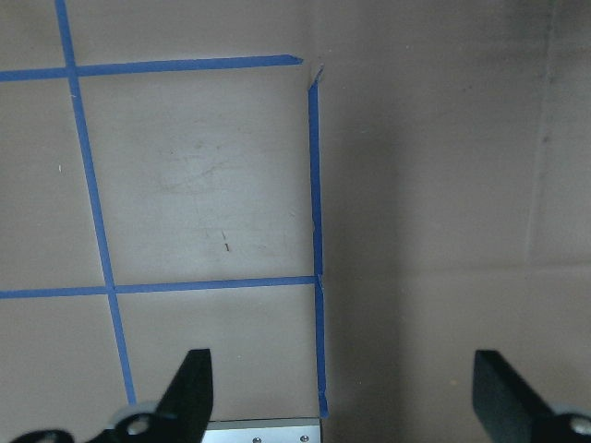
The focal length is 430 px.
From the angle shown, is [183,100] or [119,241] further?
[119,241]

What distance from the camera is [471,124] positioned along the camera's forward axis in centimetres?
44.5

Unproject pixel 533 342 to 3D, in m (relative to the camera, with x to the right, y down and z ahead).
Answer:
(0.278, 0.148, 0.521)

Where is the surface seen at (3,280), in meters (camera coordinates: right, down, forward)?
(-0.339, 0.067, 0.485)

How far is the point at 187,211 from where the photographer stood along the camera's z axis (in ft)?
1.529

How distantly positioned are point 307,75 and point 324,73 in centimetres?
1.7

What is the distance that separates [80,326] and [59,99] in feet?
0.842

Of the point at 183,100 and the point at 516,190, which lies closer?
the point at 183,100

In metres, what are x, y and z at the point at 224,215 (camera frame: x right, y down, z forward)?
(-0.085, -0.006, 0.468)

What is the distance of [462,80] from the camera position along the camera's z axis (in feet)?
1.420

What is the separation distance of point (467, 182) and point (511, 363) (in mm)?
241

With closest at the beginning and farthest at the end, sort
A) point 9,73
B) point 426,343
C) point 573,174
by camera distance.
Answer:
point 9,73, point 573,174, point 426,343

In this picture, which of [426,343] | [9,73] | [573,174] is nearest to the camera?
[9,73]

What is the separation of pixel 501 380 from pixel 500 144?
393 mm

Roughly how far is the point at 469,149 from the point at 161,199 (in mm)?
331

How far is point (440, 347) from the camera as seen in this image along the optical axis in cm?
52.0

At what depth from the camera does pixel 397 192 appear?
0.464m

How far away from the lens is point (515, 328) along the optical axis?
515 millimetres

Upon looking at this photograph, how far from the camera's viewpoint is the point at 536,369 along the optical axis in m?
0.532

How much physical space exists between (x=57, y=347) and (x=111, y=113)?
0.288 meters

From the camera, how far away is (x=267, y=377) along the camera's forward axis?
20.82 inches

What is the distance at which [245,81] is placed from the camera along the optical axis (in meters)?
0.429
